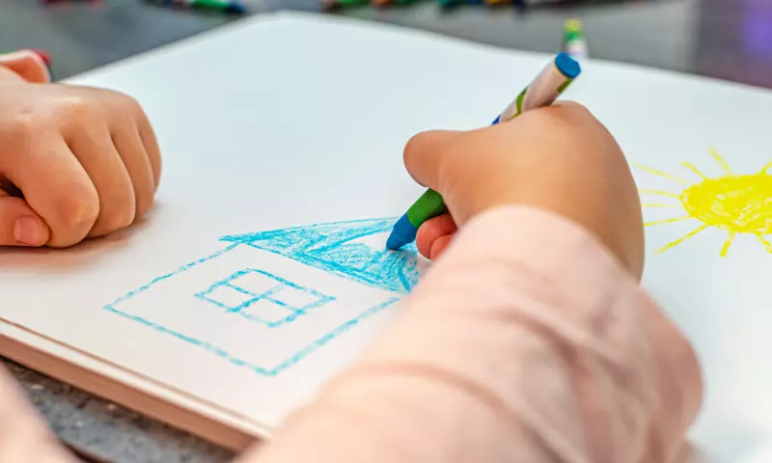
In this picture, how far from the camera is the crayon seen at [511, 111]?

41.0 centimetres

